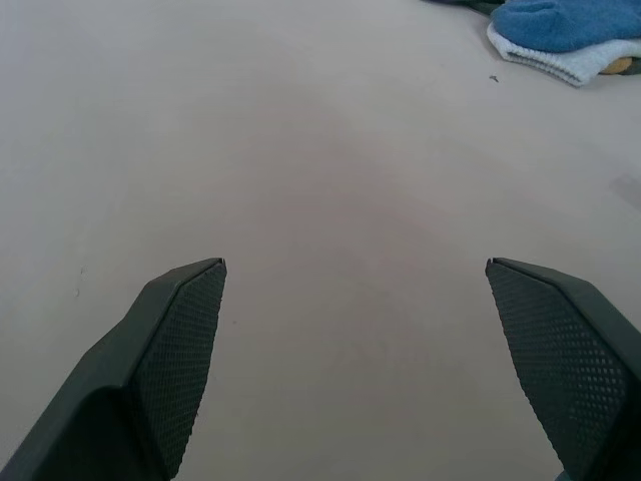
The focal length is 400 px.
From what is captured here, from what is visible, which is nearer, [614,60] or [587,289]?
[587,289]

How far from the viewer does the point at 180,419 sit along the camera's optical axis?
70 millimetres

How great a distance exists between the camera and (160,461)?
0.064 metres

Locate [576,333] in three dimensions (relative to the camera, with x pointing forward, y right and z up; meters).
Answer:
(0.068, 0.044, -0.015)

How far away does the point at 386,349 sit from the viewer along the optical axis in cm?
12.5

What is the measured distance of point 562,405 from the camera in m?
0.071

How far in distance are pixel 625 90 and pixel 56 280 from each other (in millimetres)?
382

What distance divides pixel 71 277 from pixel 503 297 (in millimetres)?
134

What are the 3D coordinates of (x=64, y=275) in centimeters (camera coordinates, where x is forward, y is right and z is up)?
(13.3, -8.7, -1.0)

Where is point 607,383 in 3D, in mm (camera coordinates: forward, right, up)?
(60, 44, -21)

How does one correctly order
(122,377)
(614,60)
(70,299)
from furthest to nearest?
1. (614,60)
2. (70,299)
3. (122,377)

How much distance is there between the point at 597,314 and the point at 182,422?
75mm

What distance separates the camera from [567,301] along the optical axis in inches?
2.77

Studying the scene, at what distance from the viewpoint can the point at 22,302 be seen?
0.409ft

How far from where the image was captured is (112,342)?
0.205 ft

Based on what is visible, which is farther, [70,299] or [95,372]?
[70,299]

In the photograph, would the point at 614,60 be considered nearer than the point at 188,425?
No

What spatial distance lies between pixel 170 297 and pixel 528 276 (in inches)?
2.86

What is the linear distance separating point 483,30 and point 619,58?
104 mm

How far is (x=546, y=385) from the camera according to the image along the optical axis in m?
0.076

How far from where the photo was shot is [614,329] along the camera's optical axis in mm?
63

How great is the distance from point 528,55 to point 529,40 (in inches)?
0.43

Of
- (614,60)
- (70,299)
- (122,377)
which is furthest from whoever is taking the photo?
(614,60)
